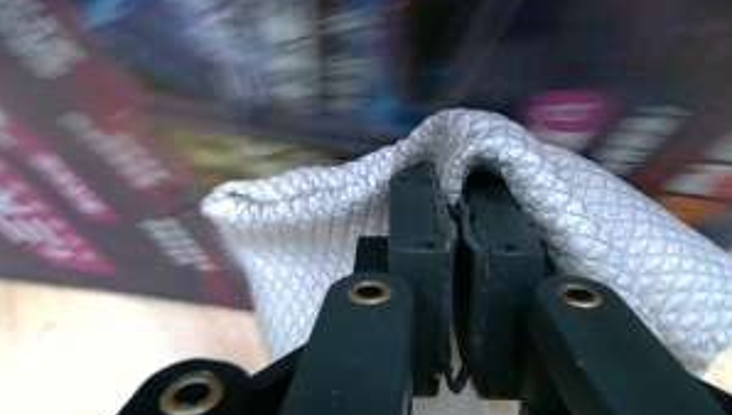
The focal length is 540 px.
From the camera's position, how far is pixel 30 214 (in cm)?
16.9

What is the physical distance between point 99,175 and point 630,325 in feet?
0.432

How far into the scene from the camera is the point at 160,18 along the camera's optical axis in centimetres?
9.5

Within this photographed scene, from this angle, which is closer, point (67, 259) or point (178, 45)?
point (178, 45)

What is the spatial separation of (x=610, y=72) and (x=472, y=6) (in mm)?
24

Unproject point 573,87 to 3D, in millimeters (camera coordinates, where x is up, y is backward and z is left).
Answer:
(19, -84, -34)

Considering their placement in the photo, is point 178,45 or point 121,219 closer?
point 178,45

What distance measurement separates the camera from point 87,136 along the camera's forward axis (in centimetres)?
12.8

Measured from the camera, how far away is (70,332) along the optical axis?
209mm

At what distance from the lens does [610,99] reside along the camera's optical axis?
8.5 cm

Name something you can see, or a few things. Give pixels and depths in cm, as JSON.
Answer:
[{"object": "white cloth", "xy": [620, 232], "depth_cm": 9.0}]

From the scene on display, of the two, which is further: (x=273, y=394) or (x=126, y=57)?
(x=126, y=57)

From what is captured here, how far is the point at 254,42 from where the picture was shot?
9.7 centimetres

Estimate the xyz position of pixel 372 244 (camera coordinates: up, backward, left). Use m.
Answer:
(-0.006, -0.093, -0.001)

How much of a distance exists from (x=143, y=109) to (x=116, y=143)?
0.017 metres

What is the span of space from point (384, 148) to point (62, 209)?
11.3cm

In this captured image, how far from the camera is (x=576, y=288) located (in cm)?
7.0

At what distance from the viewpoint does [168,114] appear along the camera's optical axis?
0.117 metres
